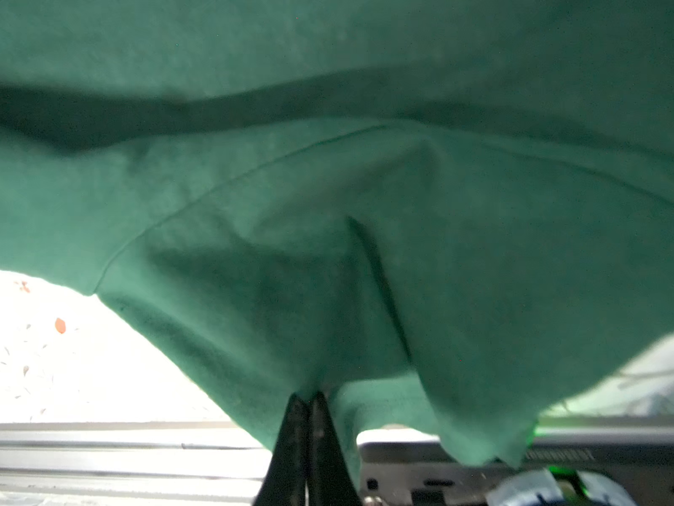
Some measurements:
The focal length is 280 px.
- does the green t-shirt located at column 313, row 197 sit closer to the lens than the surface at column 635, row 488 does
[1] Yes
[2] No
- 1
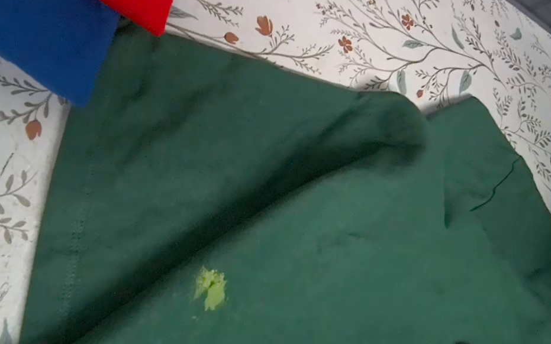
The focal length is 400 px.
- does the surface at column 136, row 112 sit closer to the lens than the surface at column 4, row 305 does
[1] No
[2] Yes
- 1
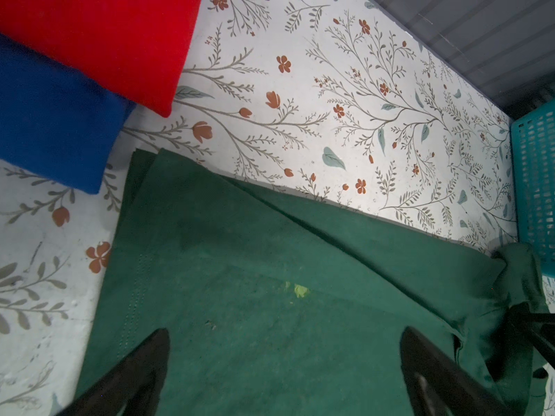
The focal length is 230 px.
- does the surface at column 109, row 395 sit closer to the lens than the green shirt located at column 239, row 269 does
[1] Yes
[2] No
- 1
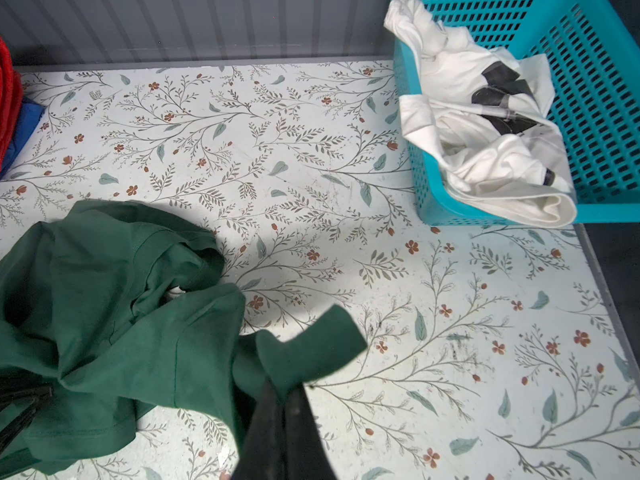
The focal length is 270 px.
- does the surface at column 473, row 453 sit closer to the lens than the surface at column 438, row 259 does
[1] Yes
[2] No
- 1
